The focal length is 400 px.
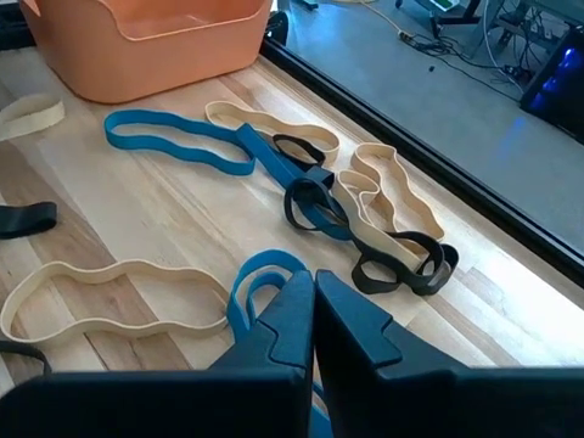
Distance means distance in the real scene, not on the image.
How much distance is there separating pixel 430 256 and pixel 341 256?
73 mm

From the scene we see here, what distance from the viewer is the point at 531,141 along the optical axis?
233.3 centimetres

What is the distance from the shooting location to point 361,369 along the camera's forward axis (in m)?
0.06

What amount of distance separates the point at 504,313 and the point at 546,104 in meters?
2.70

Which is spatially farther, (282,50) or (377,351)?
(282,50)

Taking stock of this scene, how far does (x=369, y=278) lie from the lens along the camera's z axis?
31.2cm

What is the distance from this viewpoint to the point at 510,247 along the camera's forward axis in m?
0.39

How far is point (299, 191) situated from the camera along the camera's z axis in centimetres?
35.2

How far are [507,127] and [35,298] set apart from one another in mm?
2668

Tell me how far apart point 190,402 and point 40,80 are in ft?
1.64

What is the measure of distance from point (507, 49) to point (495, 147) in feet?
4.33

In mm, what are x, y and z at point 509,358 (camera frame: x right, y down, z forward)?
(166, 107, 307)

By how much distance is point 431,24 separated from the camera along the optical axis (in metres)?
3.06

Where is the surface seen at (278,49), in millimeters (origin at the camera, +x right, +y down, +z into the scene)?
(-20, -232, 540)

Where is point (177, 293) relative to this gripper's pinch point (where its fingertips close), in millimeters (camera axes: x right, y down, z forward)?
(-91, 36, 177)

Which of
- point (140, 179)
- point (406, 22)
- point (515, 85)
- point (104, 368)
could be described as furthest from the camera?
point (406, 22)

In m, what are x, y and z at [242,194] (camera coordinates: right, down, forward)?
(-0.046, -0.023, 0.367)

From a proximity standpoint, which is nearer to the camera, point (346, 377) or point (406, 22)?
point (346, 377)

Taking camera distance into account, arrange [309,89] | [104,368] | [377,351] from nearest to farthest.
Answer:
[377,351], [104,368], [309,89]

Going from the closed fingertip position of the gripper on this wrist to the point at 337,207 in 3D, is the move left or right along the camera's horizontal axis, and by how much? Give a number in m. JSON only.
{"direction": "right", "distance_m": 0.033}

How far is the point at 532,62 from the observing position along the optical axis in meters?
2.79

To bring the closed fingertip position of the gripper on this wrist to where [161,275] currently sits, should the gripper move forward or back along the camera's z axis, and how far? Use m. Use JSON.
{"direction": "forward", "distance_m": 0.181}

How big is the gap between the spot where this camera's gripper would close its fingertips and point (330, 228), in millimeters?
236

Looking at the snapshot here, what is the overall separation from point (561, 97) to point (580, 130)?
0.23m

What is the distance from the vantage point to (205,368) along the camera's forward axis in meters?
0.26

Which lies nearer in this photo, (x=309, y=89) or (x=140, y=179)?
(x=140, y=179)

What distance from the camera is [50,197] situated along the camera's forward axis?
0.32 meters
